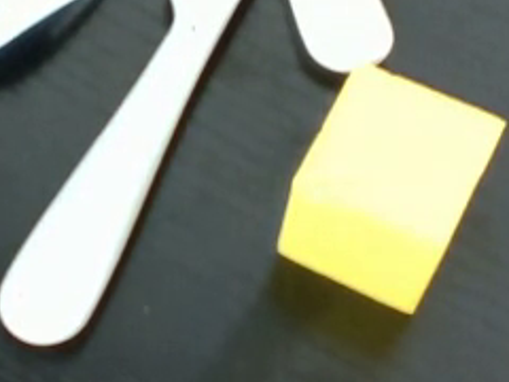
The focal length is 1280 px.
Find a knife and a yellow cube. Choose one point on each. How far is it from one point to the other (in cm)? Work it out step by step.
Knife: pixel (58, 276), depth ≈ 29.6 cm
Yellow cube: pixel (401, 153), depth ≈ 27.3 cm
Difference across the image ≈ 7.8 cm
Depth difference = 29.6 − 27.3 = 2.3 cm
Straight-line distance = √(difference across the image² + depth difference²) = √(7.8² + 2.3²) = 8.1 cm
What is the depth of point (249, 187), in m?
0.309
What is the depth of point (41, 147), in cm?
31.3
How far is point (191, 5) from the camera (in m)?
0.331
